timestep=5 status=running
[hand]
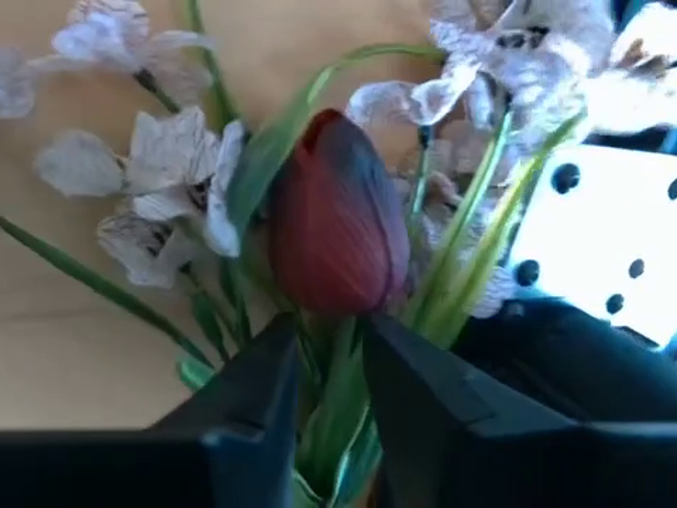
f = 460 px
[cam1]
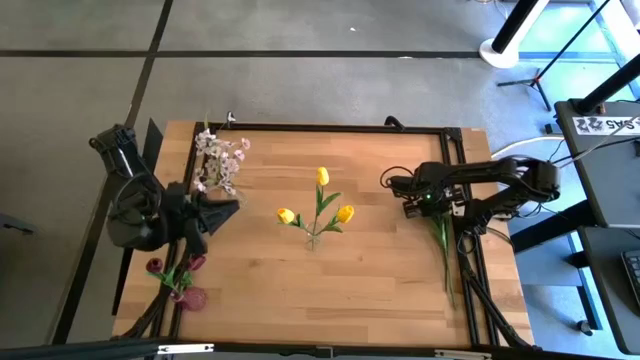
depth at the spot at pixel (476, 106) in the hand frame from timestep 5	11cm
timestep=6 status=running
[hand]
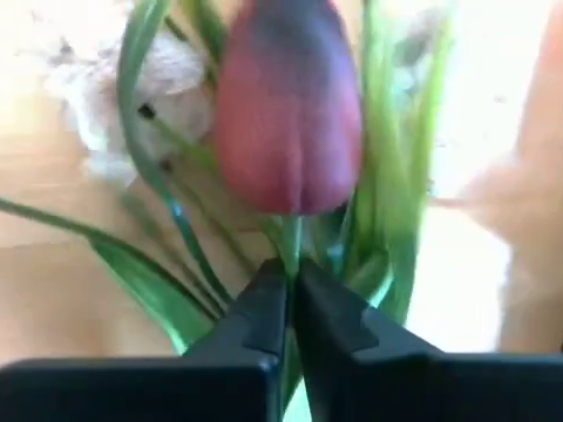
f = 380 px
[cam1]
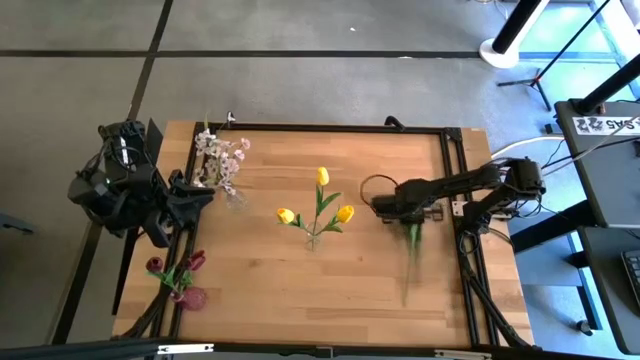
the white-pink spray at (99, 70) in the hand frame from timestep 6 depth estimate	9cm
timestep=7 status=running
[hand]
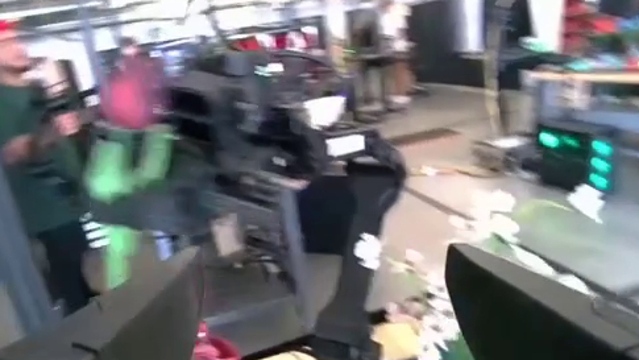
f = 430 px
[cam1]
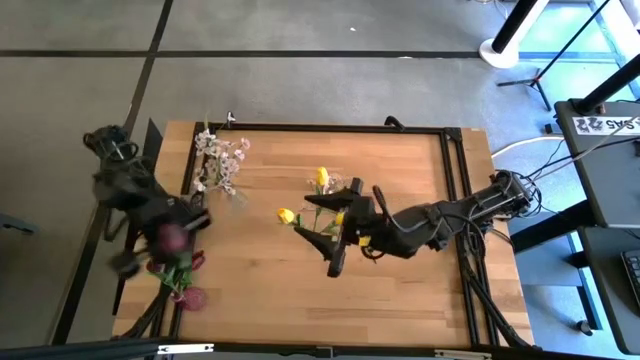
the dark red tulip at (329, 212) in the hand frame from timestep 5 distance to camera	10cm
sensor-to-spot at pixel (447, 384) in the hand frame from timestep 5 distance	7cm
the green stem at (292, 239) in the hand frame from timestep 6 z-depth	10cm
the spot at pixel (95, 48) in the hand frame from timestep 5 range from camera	9cm
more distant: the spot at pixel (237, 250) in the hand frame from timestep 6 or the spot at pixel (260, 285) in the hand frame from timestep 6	the spot at pixel (237, 250) in the hand frame from timestep 6
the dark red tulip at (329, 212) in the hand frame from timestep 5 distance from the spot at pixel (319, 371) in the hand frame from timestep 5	4cm
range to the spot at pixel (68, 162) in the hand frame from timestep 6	9cm
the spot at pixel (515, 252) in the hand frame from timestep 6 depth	15cm
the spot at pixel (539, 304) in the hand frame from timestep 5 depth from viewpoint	13cm
